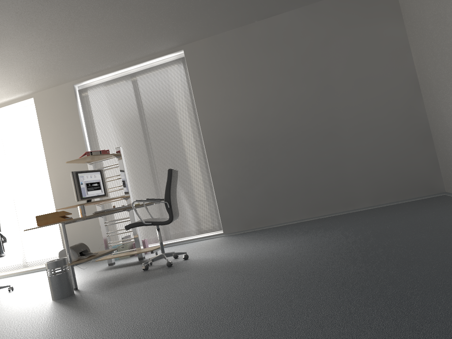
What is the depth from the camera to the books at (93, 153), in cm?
522.6
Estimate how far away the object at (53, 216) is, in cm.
427.5
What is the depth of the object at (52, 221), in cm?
427.2
